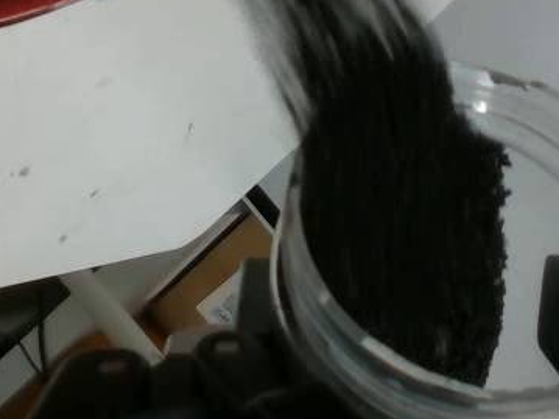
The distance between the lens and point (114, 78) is 17.3 in.
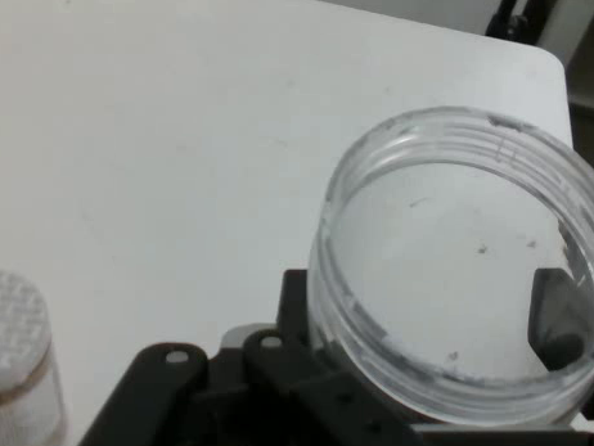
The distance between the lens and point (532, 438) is 4.7 in.
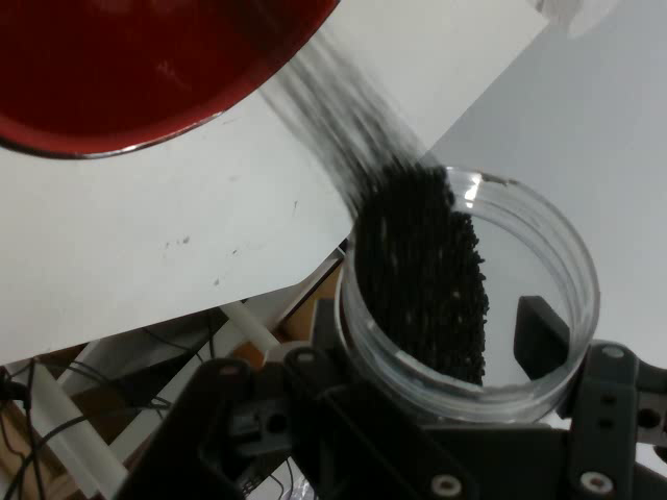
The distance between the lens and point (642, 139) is 36.4 in.
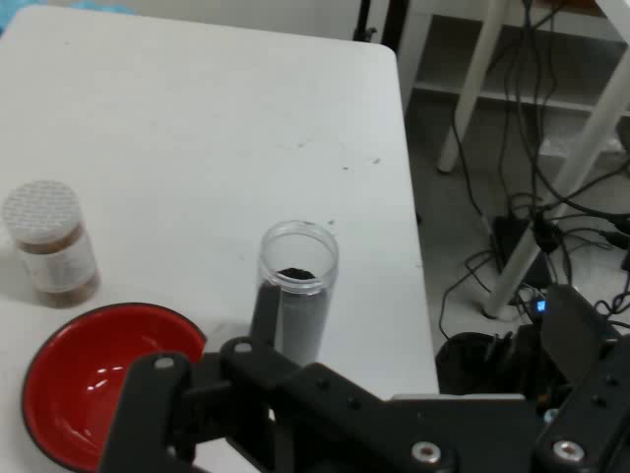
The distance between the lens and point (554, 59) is 62.7 in.
